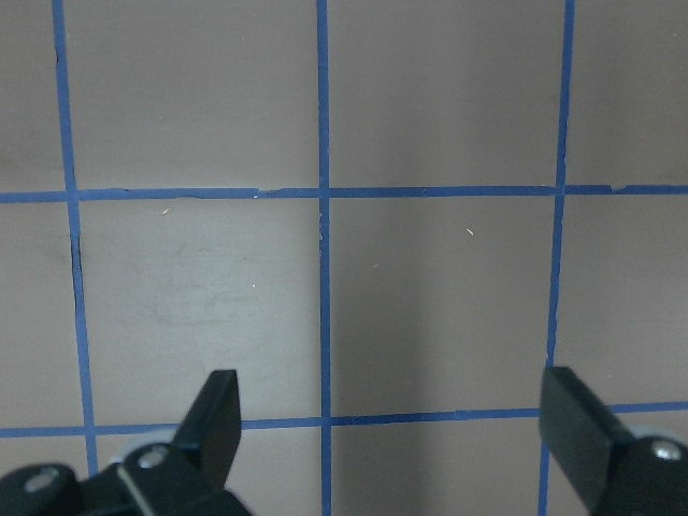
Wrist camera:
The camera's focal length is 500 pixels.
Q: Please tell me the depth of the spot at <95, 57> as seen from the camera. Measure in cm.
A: 46.3 cm
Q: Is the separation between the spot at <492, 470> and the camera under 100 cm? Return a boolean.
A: true
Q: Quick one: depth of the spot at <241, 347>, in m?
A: 0.512 m
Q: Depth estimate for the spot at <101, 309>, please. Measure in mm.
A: 495 mm
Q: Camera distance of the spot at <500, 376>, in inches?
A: 21.1 in
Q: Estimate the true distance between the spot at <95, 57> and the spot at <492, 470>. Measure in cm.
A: 58.1 cm
